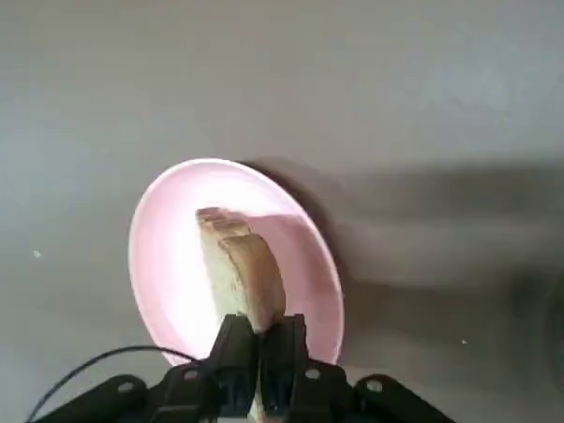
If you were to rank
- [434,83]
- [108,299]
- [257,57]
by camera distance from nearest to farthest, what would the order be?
1. [434,83]
2. [257,57]
3. [108,299]

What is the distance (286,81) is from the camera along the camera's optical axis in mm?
245

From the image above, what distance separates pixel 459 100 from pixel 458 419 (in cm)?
19.6

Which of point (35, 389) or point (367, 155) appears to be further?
point (35, 389)

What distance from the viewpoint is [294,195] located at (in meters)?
0.257

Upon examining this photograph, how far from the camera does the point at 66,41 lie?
1.161 ft

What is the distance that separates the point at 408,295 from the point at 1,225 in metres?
0.534

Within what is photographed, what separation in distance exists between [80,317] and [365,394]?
441 mm

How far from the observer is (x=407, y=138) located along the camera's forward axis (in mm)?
212

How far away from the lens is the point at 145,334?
37.5 cm

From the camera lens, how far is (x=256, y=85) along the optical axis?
257 mm

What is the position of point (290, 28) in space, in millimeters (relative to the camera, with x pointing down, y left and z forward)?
(-119, -6, 237)

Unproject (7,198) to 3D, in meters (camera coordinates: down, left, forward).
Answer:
(-0.016, 0.357, 0.472)

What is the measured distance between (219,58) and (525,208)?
22.1 cm

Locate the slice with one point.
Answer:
[243,268]

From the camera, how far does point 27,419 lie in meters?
0.567

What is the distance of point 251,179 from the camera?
0.248 m

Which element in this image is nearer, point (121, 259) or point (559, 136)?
point (559, 136)
